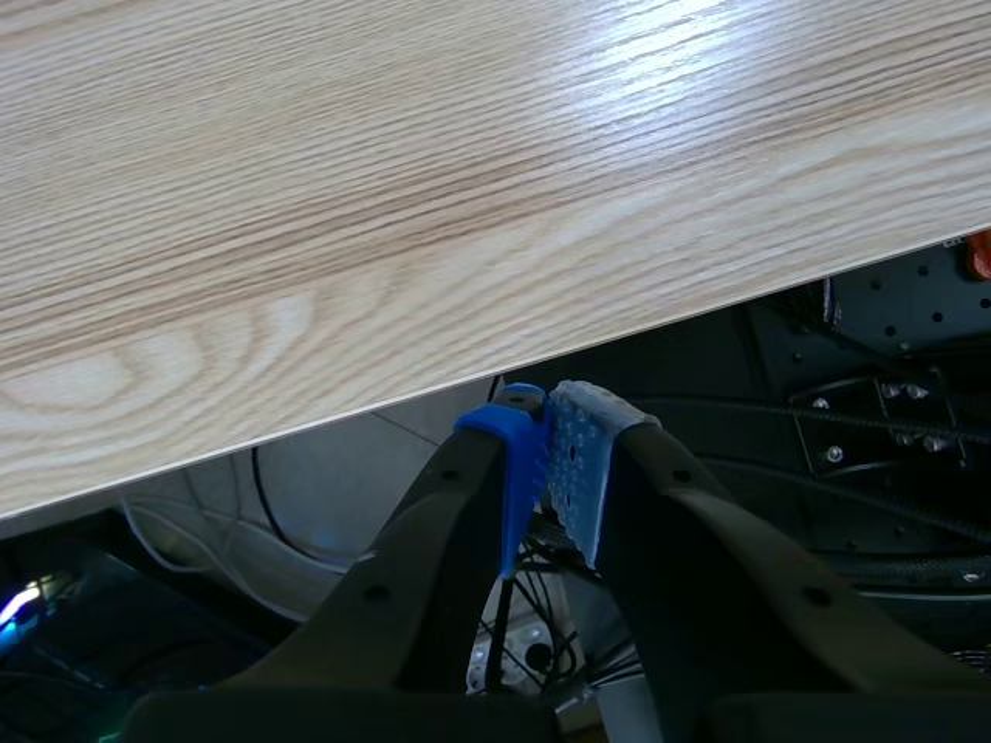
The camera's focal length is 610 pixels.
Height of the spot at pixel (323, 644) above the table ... 0.10 meters
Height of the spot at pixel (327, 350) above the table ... 0.00 meters
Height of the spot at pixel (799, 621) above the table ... 0.10 meters
